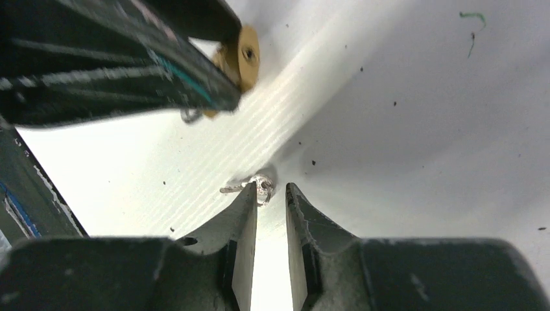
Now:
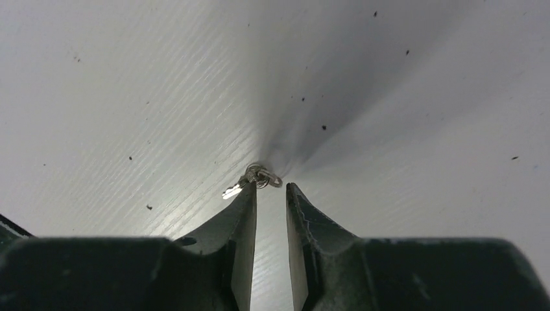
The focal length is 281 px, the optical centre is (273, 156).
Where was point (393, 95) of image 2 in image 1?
[384, 144]
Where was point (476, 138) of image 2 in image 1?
[484, 197]
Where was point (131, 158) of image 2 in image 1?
[165, 183]
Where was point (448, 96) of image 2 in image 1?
[443, 148]
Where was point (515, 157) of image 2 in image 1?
[542, 227]
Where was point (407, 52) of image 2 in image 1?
[394, 103]
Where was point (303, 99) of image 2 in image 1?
[300, 142]
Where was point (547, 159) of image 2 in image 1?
out of view
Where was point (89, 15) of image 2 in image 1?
hidden
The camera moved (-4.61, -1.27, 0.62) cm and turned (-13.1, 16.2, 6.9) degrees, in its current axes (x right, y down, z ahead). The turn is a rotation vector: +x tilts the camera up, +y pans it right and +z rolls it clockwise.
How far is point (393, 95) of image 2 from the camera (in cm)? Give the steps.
Match in image 1: (384, 144)
Lens distortion: small
With the camera's turn undone = (384, 144) rotated by (13.1, -16.2, -6.9) degrees = (296, 72)
Parallax in x = 296 - 393 = -97 px
Pixels from centre = 296 - 273 = 23 px
Depth = (focal length * move right - pixels from centre * move ahead) / parallax = (281 * (-4.61) - 23 * 0.62) / (-97) = (-1295.41 - 14.26) / (-97) = -1309.67 / (-97) = 13.5 cm
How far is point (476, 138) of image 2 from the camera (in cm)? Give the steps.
Match in image 1: (484, 197)
Lens distortion: small
With the camera's turn undone = (484, 197) rotated by (13.1, -16.2, -6.9) degrees = (379, 113)
Parallax in x = 379 - 476 = -97 px
Pixels from centre = 379 - 273 = 106 px
Depth = (focal length * move right - pixels from centre * move ahead) / parallax = (281 * (-4.61) - 106 * 0.62) / (-97) = (-1295.41 - 65.72) / (-97) = -1361.13 / (-97) = 14.0 cm
